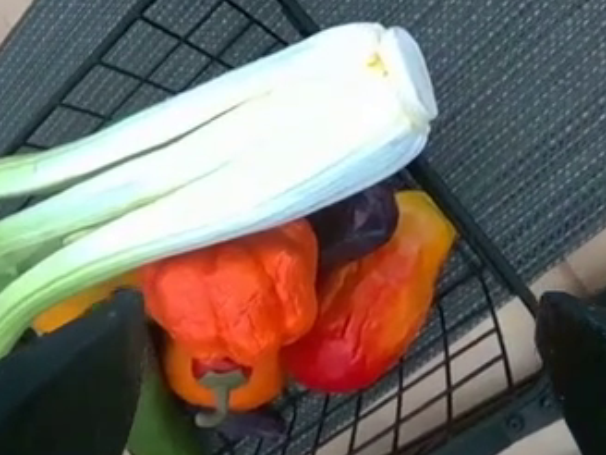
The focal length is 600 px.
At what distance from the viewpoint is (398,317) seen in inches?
12.00

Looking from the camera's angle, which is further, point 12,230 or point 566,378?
point 12,230

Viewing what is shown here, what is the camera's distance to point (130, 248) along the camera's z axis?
0.735 feet

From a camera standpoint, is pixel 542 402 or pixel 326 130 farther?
pixel 542 402

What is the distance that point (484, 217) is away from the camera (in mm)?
336

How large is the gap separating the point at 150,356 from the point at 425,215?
0.528 feet

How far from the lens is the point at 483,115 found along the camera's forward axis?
13.06 inches

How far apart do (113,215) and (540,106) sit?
23.0cm

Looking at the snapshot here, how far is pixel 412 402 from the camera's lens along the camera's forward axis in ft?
1.17

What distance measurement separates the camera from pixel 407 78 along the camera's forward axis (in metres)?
0.18

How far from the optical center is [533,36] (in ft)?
1.05

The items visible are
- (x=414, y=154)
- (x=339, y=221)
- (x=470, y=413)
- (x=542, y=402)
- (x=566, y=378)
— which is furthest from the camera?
(x=470, y=413)

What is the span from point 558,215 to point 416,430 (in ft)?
0.49

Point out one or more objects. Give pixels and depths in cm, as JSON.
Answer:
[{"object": "white-green leek", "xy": [207, 134], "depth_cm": 21.0}]

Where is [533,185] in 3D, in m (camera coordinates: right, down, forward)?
(0.125, -0.023, 0.327)

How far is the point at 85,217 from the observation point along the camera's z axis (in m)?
0.23

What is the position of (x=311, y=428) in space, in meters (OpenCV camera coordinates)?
(0.005, 0.125, 0.379)

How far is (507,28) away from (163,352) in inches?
10.06
